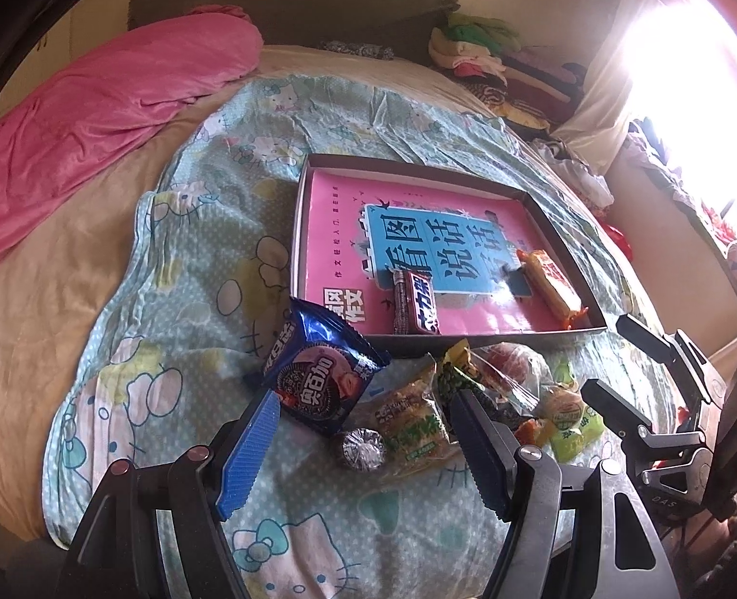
Of the point at 571,134 and the point at 546,430, is the latter farther from the camera? True or false?
=> false
Estimate depth: the point at 439,525.
=> Its depth is about 0.146 m.
Which is at less depth: the point at 249,367 or the point at 491,137?
=> The point at 249,367.
The point at 293,165 is further than the point at 225,235 by how much?
=> 0.088 m farther.
Please compute the straight-line distance between the point at 293,165 and the point at 439,525.
=> roughly 0.378 m
Distance, the point at 491,137 to the point at 225,235?
=> Just about 0.633 m.
